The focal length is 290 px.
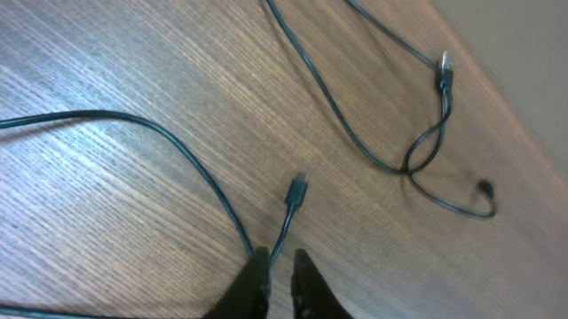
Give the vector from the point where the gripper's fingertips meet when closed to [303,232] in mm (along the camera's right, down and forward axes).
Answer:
(14, 13, 91)

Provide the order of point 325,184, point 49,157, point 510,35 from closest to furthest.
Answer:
point 49,157 < point 325,184 < point 510,35

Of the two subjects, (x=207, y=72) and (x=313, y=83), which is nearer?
(x=207, y=72)

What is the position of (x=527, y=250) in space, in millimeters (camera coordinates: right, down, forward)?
(234, 87, 273)

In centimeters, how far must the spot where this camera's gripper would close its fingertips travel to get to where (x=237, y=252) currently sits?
8.1

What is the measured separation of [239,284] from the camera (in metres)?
0.067

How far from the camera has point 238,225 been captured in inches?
6.64

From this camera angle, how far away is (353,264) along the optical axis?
19.8 cm

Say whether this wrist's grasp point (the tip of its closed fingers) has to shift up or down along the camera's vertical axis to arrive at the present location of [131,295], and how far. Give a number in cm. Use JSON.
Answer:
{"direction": "down", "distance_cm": 3.5}

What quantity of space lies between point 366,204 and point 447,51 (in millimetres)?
167

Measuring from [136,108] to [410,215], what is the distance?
0.203 metres

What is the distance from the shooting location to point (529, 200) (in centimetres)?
28.3

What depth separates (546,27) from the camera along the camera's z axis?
8.70 inches

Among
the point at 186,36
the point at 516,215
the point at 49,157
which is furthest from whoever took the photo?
the point at 516,215

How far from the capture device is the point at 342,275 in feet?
0.635

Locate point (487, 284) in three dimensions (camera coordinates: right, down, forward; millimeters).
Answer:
(177, 108, 247)

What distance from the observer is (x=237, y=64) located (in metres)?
0.181

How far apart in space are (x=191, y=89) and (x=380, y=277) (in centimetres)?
18.0

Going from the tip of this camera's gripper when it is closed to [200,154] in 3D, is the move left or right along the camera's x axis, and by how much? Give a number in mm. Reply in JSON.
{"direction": "left", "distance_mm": 48}

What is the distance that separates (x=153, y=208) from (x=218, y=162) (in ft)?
0.142

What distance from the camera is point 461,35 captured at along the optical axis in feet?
0.856

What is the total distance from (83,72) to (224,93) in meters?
0.074

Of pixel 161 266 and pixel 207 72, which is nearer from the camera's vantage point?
pixel 161 266

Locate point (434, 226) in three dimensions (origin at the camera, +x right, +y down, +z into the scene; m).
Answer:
(0.121, 0.053, 0.231)

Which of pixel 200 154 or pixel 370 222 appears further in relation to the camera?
pixel 370 222

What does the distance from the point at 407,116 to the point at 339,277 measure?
0.449ft

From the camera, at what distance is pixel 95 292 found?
14.0 centimetres
